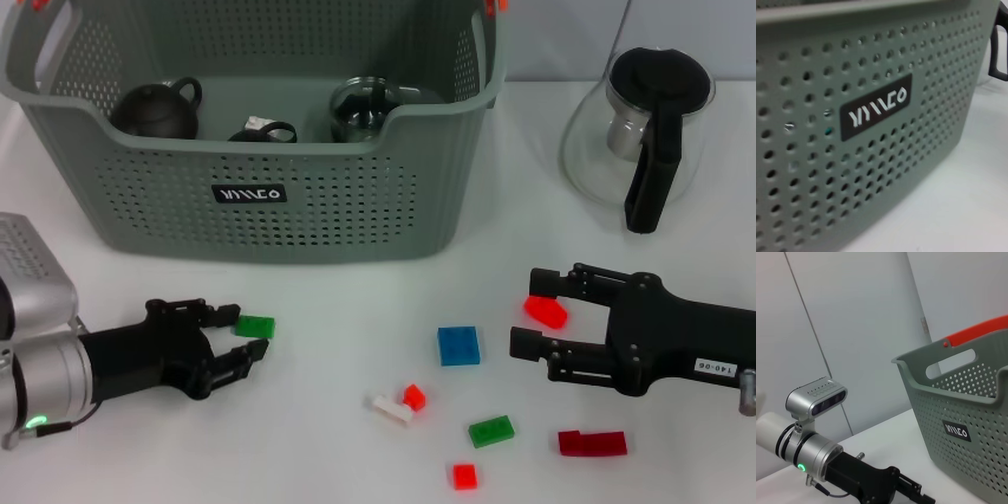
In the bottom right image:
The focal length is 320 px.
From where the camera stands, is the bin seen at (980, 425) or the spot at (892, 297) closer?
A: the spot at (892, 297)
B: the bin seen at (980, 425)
B
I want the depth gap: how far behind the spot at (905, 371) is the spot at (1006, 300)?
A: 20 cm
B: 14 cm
B
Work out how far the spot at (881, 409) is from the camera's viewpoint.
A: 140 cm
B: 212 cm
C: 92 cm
C
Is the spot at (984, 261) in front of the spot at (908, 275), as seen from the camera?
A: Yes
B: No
A
